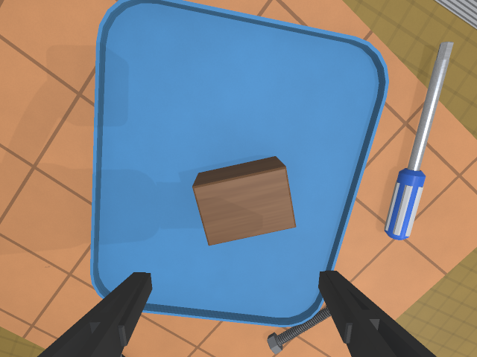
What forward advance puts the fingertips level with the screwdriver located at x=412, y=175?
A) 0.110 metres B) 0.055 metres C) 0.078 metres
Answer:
C
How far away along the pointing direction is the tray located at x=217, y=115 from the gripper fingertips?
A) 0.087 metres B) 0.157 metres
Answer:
A
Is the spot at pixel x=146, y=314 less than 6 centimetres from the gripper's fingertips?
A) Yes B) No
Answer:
B
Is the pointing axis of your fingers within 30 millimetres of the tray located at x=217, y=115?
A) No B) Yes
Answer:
A
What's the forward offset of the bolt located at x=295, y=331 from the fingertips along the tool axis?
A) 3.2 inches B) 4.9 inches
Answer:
A
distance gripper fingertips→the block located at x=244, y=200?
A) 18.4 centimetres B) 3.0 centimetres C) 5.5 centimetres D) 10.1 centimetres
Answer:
C
